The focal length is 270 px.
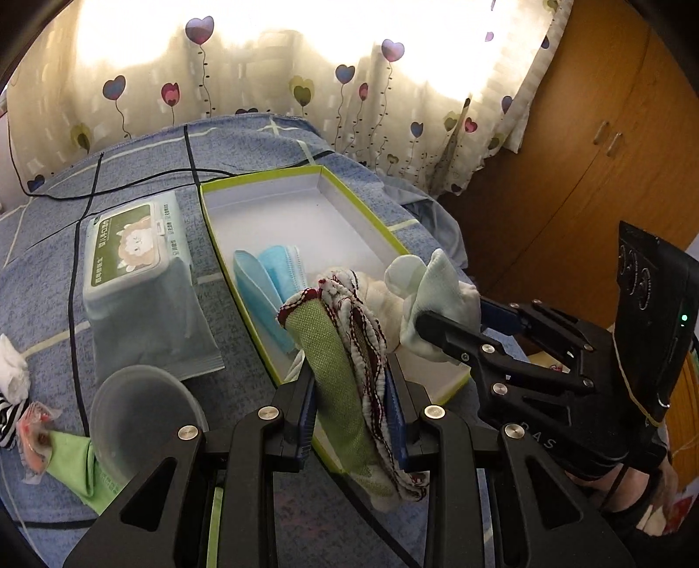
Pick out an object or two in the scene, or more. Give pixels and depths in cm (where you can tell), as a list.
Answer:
- folded green towel [337,375]: 9.9 cm
- clear plastic cup [140,419]
- bed [147,187]: 25.7 cm
- sock [433,297]: 15.4 cm
- shallow white box [323,183]: 31.1 cm

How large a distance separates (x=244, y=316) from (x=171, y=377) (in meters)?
0.077

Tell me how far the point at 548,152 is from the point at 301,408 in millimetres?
954

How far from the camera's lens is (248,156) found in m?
0.342

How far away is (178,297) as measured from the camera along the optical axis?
0.446 feet

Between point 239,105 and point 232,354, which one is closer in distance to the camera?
point 232,354

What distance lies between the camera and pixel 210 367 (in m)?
0.145

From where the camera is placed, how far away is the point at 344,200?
11.58 inches

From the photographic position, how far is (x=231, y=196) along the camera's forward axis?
259 mm

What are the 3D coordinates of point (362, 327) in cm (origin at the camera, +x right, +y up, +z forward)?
(0.6, -1.4, 10.8)

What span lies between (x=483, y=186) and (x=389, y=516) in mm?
979

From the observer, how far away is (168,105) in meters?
0.315

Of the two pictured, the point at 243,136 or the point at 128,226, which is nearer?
the point at 128,226

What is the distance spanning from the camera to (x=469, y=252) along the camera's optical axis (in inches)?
38.53

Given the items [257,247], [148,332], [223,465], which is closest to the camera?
[223,465]

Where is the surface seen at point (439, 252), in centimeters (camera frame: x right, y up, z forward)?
(5.6, 2.4, 15.4)

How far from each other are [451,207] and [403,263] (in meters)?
0.927

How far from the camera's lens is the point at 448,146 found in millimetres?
734
